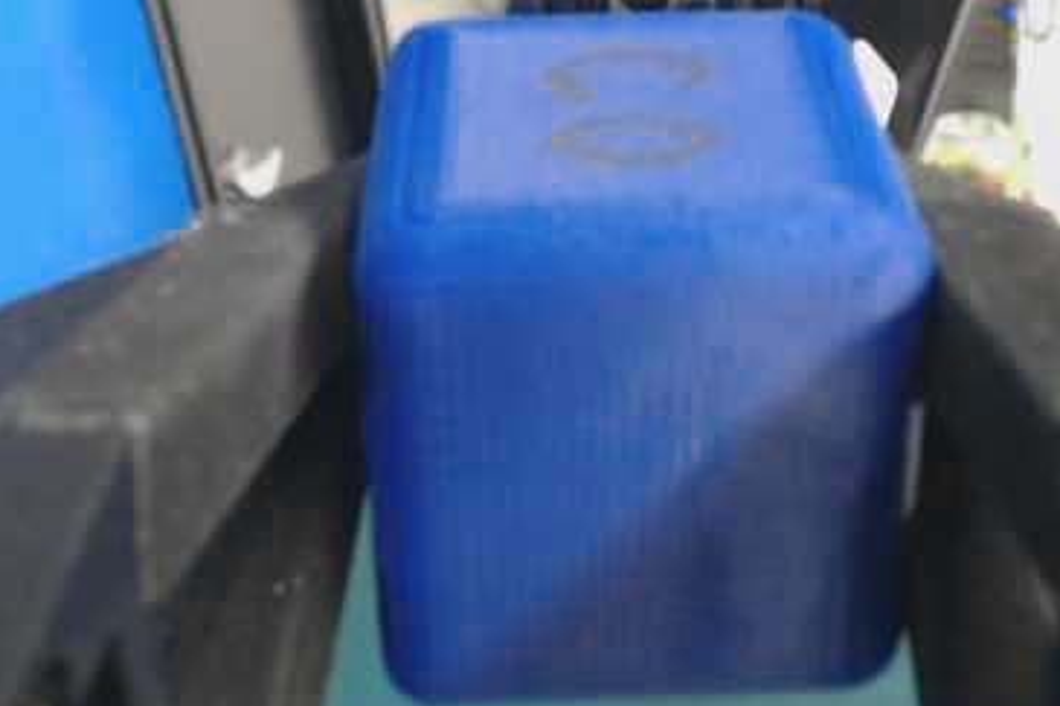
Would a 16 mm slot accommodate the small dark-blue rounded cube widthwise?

no

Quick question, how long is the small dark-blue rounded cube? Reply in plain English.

In real life, the small dark-blue rounded cube is about 49 mm long.

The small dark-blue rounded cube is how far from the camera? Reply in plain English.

Measured from the camera, the small dark-blue rounded cube is 114 mm away.

